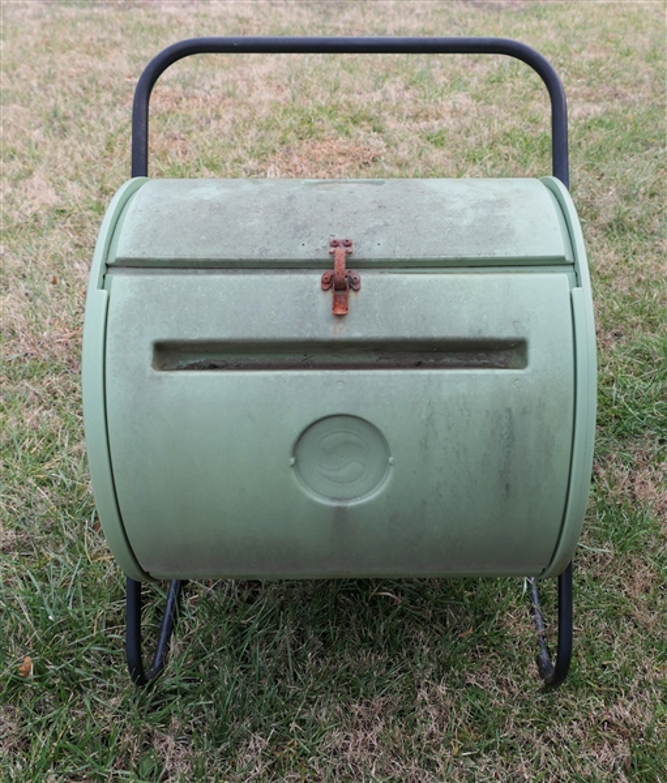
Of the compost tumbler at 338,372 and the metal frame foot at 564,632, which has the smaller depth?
the compost tumbler

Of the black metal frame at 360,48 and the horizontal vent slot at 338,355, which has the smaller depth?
the horizontal vent slot

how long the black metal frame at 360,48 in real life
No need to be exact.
approx. 1.1 metres

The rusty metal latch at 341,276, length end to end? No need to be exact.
approx. 0.1 metres

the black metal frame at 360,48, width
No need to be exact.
approx. 0.7 metres

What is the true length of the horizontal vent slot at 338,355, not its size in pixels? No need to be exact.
approx. 0.5 metres

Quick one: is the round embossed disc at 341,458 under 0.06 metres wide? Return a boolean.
false

